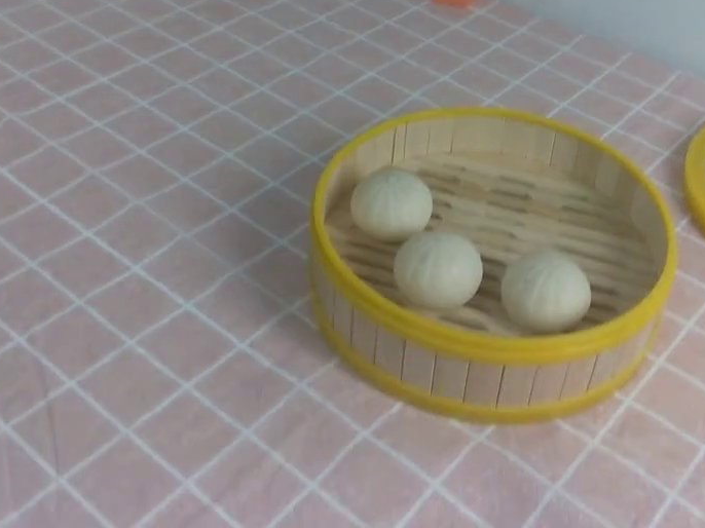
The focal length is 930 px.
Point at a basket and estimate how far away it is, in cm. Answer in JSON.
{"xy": [534, 187], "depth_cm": 64.4}
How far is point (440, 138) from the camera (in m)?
0.653
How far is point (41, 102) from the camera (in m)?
0.736
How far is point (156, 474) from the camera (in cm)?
48.2
